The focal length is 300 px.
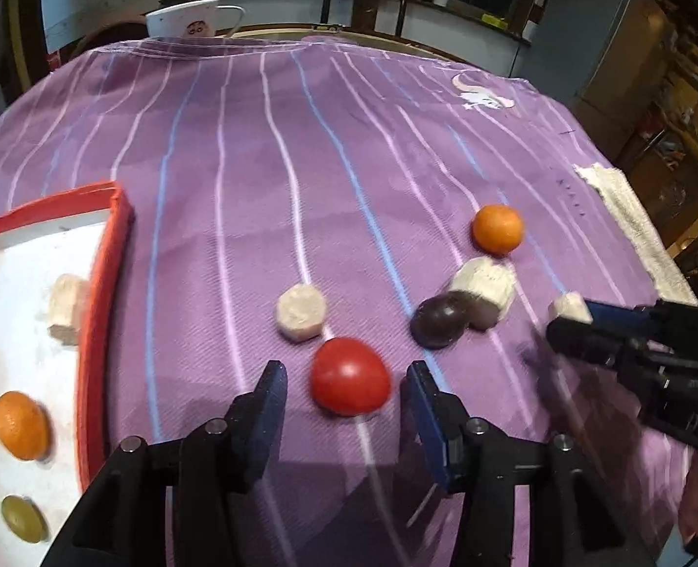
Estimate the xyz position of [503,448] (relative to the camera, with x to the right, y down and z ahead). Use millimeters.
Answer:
(42, 44, 64)

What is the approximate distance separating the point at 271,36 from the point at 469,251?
564mm

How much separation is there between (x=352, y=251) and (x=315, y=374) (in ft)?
0.249

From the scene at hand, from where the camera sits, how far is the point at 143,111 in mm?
209

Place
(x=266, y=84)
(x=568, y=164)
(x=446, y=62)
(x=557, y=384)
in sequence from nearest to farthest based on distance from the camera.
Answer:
(x=557, y=384) < (x=266, y=84) < (x=568, y=164) < (x=446, y=62)

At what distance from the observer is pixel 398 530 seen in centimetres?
9.4

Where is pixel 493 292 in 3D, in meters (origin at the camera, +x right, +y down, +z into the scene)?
(0.069, 0.004, 0.132)

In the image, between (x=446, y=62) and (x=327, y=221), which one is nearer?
(x=327, y=221)

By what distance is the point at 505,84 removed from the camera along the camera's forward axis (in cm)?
39.5

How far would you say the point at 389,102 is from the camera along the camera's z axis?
26.7 cm

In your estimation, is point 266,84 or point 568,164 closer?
point 266,84

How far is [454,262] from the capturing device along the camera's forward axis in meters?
0.171

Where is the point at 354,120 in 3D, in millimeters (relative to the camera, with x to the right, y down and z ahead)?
(5, -141, 233)

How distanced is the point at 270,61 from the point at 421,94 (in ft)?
0.649

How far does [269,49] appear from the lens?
32.0 centimetres

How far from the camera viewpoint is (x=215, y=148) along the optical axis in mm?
193

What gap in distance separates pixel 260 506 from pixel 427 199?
201 mm

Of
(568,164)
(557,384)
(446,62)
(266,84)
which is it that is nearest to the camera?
(557,384)

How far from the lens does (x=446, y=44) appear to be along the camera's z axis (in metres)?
1.153

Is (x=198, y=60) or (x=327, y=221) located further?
(x=198, y=60)

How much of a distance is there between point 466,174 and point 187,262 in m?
0.214

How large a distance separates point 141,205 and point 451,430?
20.4cm

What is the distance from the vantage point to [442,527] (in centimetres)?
9.6
